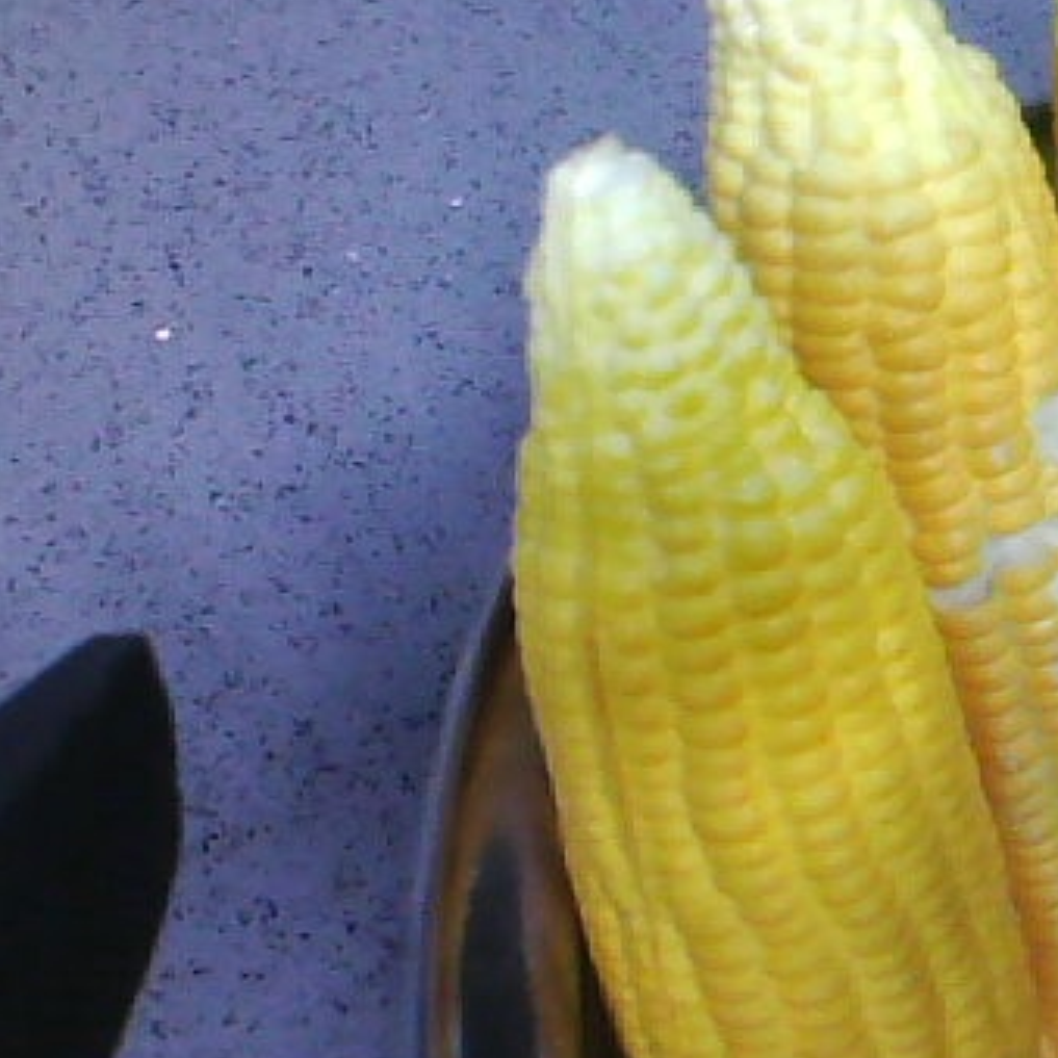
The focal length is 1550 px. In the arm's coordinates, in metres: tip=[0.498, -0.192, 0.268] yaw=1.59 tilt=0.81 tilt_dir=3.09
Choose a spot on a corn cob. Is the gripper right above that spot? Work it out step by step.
Corn cob: at (778, 841)
Where the gripper would land: (620, 795)
Error right in the picture ≈ 0.016 m
Error up in the picture ≈ -0.004 m
Picture right, in the arm's axes = (cos(yaw), sin(yaw)) = (cos(1.59), sin(1.59)) = (-0.019, 1.000)
Picture up, in the arm's axes = (-sin(yaw), cos(yaw)) = (-1.000, -0.019)
Move = error right × picture right + error up × picture up = 0.016 × (-0.019, 1.000) + (-0.004) × (-1.000, -0.019) = (0.004, 0.016) m
Goal = tip + move = (0.498, -0.192) + (0.004, 0.016) = (0.502, -0.176) m
Length of the move = √(0.004² + 0.016²) = 0.016 m
Lined up (within 0.02 m)? 0.016 < 0.02, so yes
